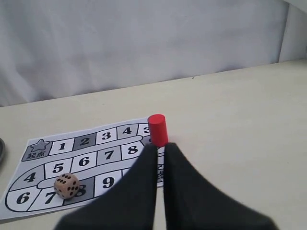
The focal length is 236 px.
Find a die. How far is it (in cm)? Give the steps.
Position in the image: (66, 185)
Endpoints: (58, 176), (76, 194)
Size in pixels = √((76 - 58)² + (194 - 176)²) = 25 px
True size ≈ 4.0 cm
Depth = focal length × true size / size in pixels = 236 × 4.0 / 25 = 37.8 cm
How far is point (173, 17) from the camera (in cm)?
63.7
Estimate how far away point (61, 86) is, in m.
0.715
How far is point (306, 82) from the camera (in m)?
0.598
